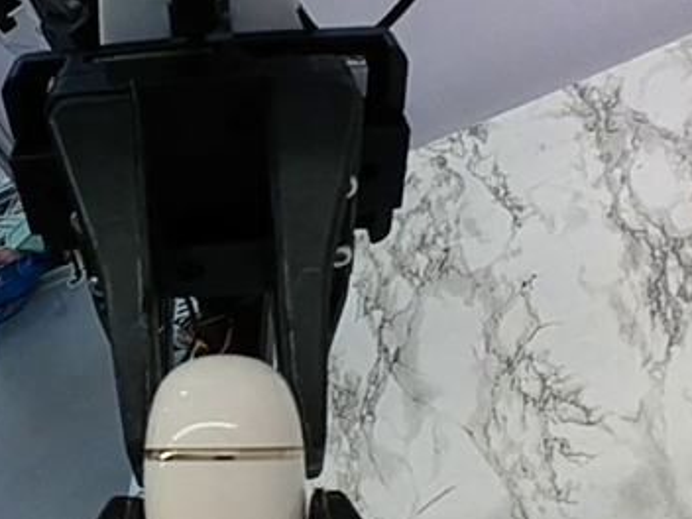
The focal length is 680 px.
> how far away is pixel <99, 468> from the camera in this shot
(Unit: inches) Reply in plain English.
Estimated at 21.7 inches.
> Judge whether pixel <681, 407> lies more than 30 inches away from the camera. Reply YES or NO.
NO
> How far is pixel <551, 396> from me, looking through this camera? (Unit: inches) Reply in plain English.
17.1 inches, roughly.
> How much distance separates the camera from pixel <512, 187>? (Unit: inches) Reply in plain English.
It's roughly 24.1 inches from the lens.
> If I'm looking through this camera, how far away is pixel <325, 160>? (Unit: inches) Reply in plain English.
The camera is 5.4 inches from pixel <325, 160>.
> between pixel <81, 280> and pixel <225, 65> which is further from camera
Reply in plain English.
That would be pixel <81, 280>.
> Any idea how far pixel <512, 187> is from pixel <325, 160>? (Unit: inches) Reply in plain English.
They're about 19.7 inches apart.
